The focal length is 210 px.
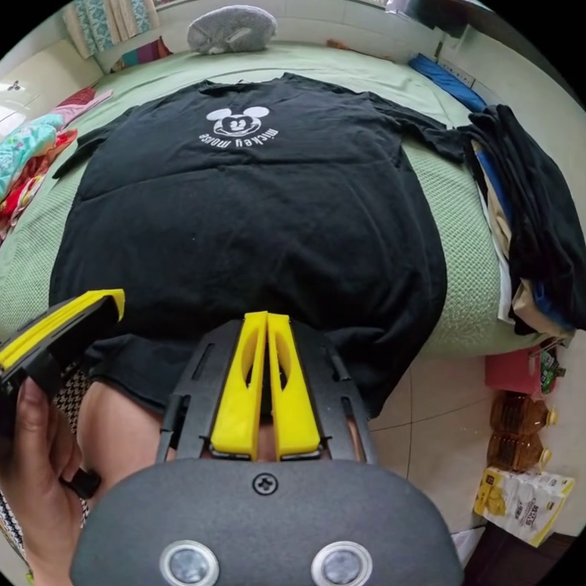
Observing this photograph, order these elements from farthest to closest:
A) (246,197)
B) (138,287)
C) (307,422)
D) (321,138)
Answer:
(321,138)
(246,197)
(138,287)
(307,422)

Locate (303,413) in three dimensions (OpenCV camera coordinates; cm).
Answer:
(0.4, 4.0, 6.4)

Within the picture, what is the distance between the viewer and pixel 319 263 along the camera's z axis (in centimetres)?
18.7

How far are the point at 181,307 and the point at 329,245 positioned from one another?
146mm

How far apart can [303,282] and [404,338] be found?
0.112m

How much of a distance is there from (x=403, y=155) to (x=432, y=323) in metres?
0.227

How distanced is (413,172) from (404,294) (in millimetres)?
174

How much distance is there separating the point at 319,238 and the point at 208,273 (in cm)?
10.6

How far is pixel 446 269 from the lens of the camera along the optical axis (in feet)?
0.650

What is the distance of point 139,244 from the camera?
0.189m

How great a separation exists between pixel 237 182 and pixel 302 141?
11.2cm

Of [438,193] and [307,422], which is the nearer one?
[307,422]

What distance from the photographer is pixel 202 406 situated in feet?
0.200

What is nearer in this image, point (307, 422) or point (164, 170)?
point (307, 422)

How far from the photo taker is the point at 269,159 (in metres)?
0.235

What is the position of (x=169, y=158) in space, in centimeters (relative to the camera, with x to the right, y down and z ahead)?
(-16.2, -19.3, 23.2)

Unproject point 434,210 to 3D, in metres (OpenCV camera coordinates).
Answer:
(0.176, -0.106, 0.225)

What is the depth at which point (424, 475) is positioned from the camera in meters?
0.478

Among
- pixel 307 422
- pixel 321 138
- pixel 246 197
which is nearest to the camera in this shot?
pixel 307 422

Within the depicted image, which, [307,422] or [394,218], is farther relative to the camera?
[394,218]

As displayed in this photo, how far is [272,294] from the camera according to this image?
18.1cm

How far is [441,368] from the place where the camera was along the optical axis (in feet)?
1.992

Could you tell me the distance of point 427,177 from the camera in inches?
9.60
